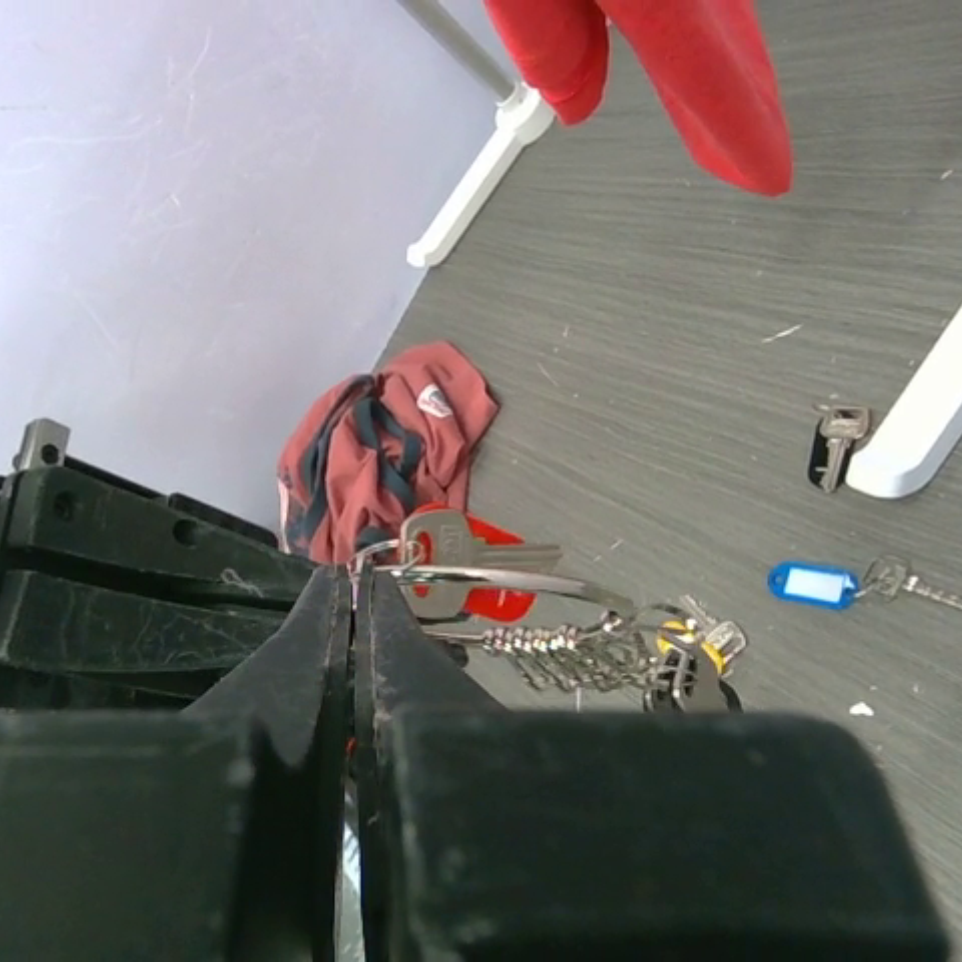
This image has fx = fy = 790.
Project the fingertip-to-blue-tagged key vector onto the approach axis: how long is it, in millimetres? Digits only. 153
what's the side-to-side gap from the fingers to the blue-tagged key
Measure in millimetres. 254 to the right
